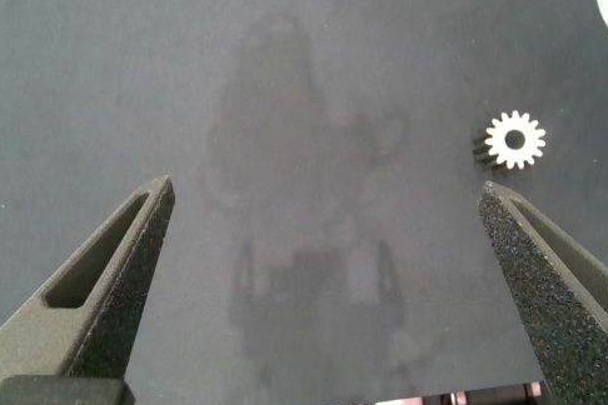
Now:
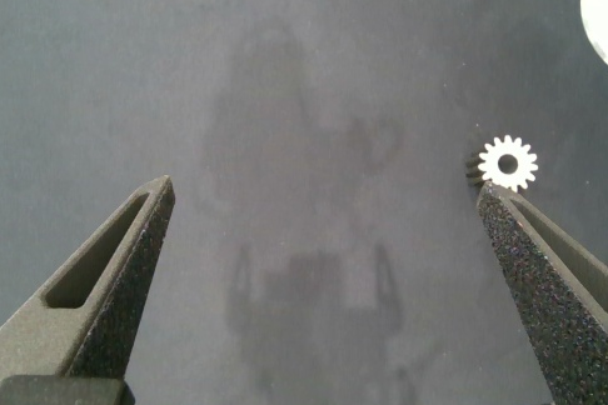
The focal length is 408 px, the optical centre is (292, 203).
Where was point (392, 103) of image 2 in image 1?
[400, 78]
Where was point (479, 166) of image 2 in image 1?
[486, 141]
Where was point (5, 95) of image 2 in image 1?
[15, 65]
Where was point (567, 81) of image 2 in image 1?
[577, 59]
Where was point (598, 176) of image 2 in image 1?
[606, 155]
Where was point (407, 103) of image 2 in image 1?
[415, 78]
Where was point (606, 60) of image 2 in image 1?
out of view
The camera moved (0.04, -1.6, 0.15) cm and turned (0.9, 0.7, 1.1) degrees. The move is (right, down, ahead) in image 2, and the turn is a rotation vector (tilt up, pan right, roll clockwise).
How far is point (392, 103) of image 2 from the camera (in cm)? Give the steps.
In image 1: (400, 78)
Lens distortion: small
Without the rotation = (400, 78) rotated by (-0.9, -0.7, -1.1) degrees = (392, 83)
Parallax in y = 83 - 103 = -20 px
Pixels from centre = 83 - 203 = -120 px
Depth = (focal length * move down - pixels from centre * move ahead) / parallax = (408 * (-1.6) - (-120) * 0.15) / (-20) = (-652.8 - (-18)) / (-20) = -634.8 / (-20) = 31.7 cm
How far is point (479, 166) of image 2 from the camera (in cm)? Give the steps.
In image 1: (486, 141)
Lens distortion: small
Without the rotation = (486, 141) rotated by (-0.9, -0.7, -1.1) degrees = (478, 144)
Parallax in y = 144 - 166 = -22 px
Pixels from centre = 144 - 203 = -59 px
Depth = (focal length * move down - pixels from centre * move ahead) / parallax = (408 * (-1.6) - (-59) * 0.15) / (-22) = (-652.8 - (-8.85)) / (-22) = -643.95 / (-22) = 29.3 cm
